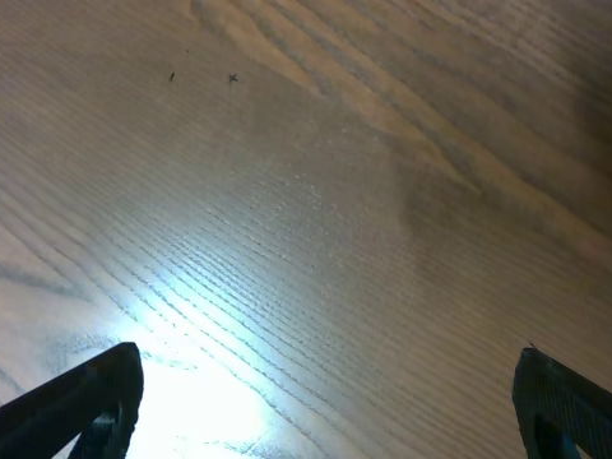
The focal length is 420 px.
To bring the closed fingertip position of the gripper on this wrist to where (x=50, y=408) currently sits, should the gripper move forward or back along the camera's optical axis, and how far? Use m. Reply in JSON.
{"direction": "back", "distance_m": 0.026}

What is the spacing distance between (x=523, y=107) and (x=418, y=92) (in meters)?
0.06

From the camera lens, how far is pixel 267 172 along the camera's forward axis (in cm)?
24.9

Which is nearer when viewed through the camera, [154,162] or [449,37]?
[449,37]

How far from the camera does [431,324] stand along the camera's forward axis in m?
0.24

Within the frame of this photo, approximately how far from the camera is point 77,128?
26.4 cm

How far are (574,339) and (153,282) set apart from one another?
251 millimetres

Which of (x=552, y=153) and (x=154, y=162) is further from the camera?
(x=154, y=162)

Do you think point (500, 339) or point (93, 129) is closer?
point (500, 339)

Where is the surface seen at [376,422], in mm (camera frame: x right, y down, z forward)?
(42, 114, 242)

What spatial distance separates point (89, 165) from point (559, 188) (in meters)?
0.28

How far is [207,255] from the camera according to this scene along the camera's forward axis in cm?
25.4

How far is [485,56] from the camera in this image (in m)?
0.23

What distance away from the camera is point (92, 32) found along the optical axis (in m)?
0.26

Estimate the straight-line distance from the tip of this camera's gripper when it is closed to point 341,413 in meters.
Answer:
0.17

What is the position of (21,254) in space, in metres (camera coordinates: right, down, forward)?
(-0.179, 0.016, 0.269)

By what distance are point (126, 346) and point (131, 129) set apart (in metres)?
0.20

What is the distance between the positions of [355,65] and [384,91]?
0.02 meters

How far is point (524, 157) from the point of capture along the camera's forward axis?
0.23m

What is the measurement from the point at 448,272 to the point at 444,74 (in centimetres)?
11.5

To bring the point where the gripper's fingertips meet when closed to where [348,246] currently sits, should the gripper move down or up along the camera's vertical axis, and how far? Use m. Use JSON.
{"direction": "up", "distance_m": 0.024}

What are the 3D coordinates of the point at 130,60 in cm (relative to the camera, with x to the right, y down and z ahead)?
(-10.8, -10.5, 26.0)

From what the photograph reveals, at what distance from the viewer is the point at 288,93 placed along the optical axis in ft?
0.81

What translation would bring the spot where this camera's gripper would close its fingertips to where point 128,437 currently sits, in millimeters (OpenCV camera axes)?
(-44, 12, -2)

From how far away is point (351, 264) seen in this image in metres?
0.24
